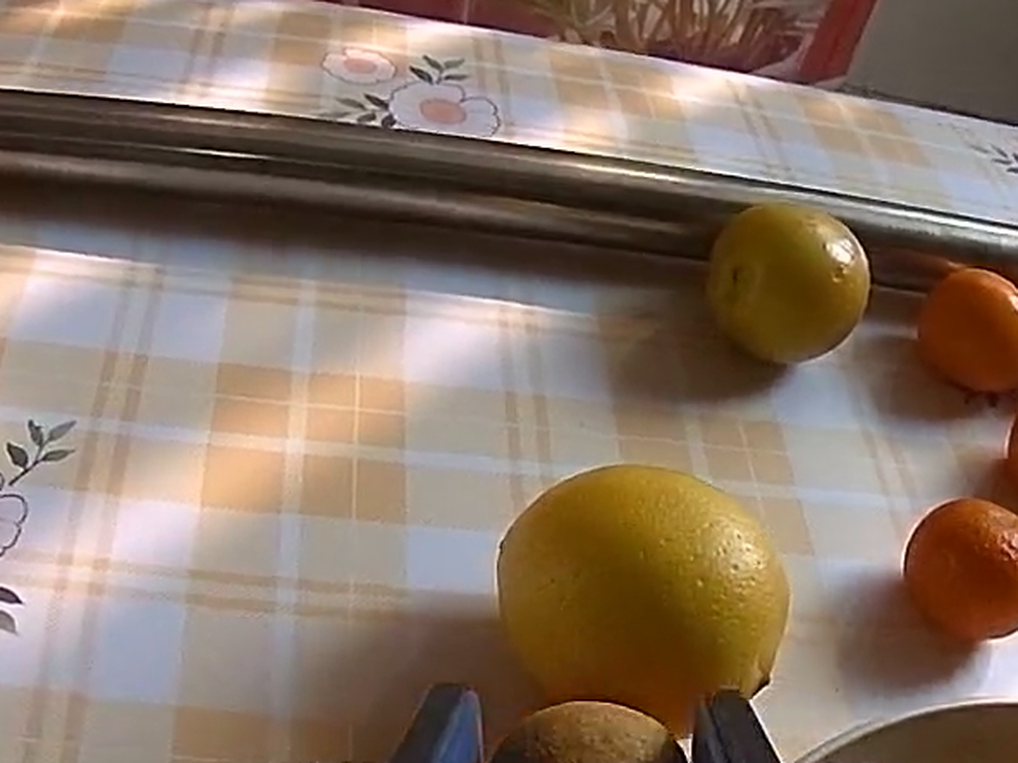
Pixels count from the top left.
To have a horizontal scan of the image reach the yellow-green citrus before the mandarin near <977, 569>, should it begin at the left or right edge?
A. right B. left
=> B.
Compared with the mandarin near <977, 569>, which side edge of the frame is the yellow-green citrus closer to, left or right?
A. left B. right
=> A.
